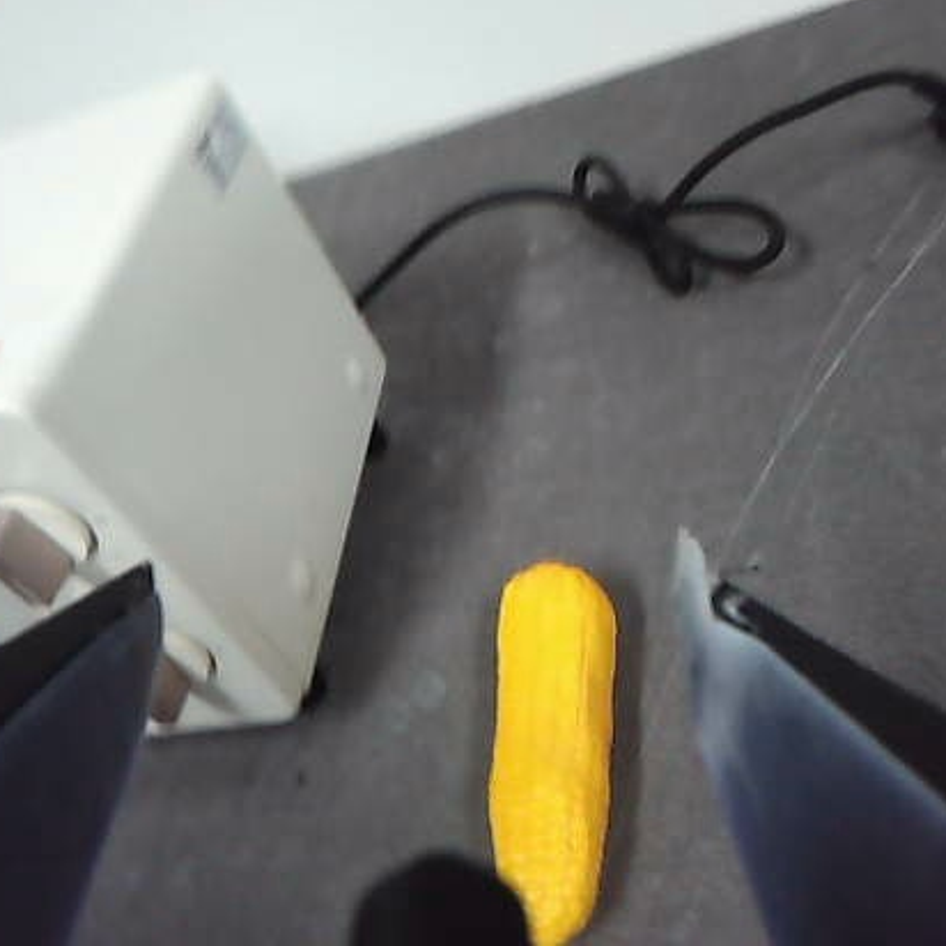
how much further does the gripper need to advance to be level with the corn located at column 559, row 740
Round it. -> 6 inches.
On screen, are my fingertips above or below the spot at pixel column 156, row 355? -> Below.
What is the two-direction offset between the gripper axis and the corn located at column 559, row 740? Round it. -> Right: 2 inches, down: 6 inches.
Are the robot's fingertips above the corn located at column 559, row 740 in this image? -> Yes.
